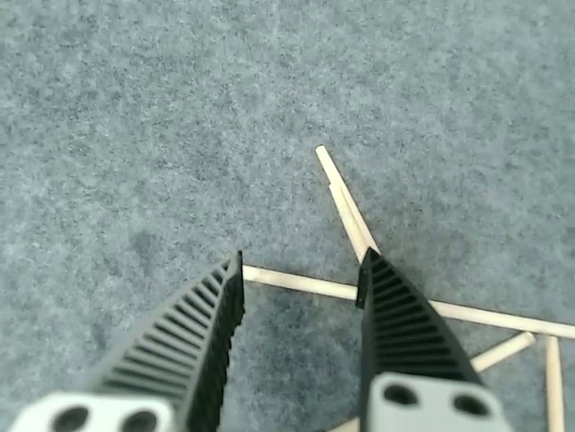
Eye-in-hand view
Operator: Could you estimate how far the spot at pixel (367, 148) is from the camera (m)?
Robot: 0.191 m
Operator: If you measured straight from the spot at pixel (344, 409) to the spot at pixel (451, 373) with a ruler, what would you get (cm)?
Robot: 8.9 cm
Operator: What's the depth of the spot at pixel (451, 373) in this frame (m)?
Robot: 0.081 m
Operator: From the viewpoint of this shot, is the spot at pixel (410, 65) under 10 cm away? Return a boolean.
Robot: false
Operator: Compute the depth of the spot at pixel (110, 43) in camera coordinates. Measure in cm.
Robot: 18.4 cm
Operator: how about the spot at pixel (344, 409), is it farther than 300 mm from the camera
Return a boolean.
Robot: false
